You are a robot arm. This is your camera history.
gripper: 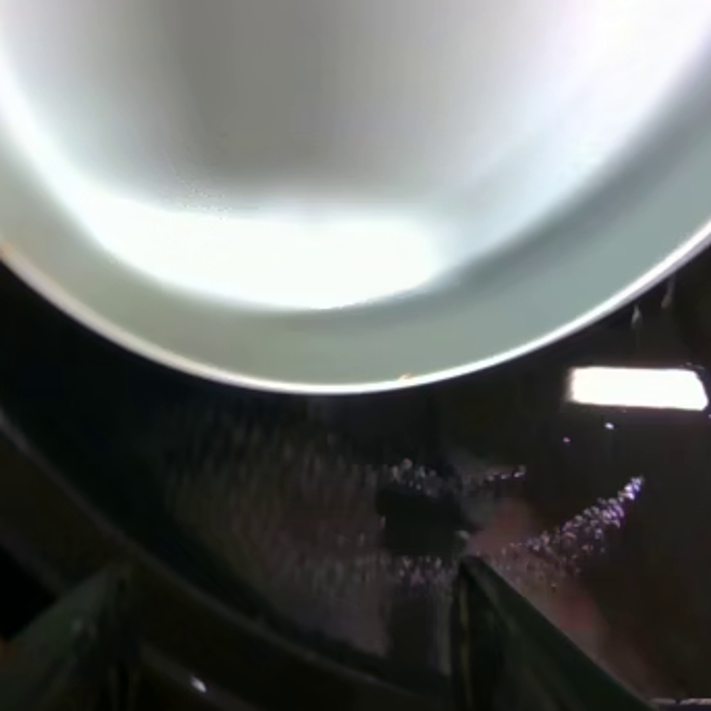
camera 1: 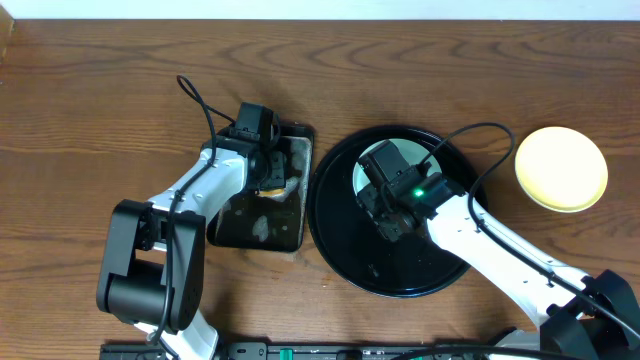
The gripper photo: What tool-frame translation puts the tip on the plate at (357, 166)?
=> Right by 1.4 centimeters, up by 5.1 centimeters, forward by 7.4 centimeters.
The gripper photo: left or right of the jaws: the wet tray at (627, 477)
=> Right.
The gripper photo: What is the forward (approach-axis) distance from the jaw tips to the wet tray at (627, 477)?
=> 5.6 centimeters.
